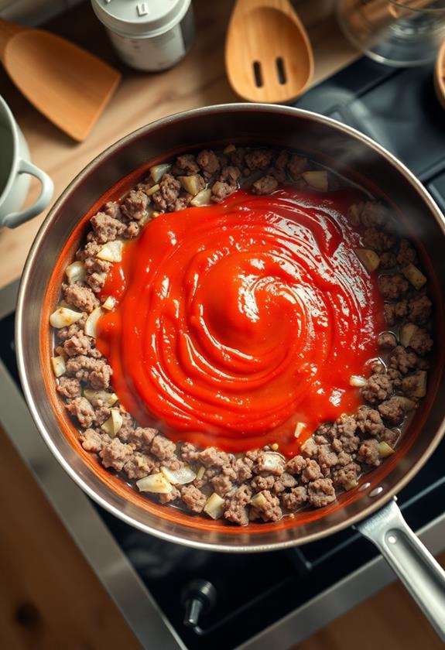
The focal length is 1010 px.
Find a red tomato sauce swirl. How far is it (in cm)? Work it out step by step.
Pixel: (243, 319)
Opposite edges: (115, 388), (357, 258)
Size in pixels = sqrt((357 - 115)**2 + (388 - 258)**2) = 275 px
Actual size ~ 19.5 cm
Depth = focal length * actual size / size in pixels = 1010 * 19.5 / 275 = 71.6 cm
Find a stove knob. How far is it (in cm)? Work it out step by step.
Pixel: (197, 600)
Opposite edges: (188, 627), (205, 580)
Size in pixels = sqrt((205 - 188)**2 + (627 - 580)**2) = 50 px
Actual size ~ 3.5 cm
Depth = focal length * actual size / size in pixels = 1010 * 3.5 / 50 = 70.7 cm
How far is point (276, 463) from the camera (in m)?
0.710
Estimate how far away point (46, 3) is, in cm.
77.3
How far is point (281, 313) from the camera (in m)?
0.716
